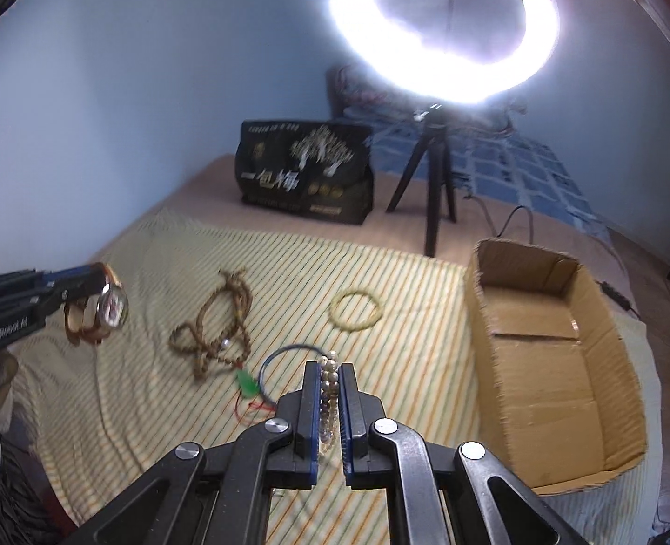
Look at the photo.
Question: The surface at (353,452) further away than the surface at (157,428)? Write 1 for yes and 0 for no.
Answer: 0

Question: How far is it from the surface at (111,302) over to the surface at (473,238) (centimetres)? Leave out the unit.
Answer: 45.2

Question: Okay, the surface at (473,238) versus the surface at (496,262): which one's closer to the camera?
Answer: surface at (496,262)

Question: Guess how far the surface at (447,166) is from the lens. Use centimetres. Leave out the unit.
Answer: 37.2

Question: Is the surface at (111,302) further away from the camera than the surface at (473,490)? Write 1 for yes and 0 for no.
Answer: 1

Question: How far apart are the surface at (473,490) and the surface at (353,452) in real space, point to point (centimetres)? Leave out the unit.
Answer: 3.4

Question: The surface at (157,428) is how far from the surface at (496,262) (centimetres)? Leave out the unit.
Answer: 40.3

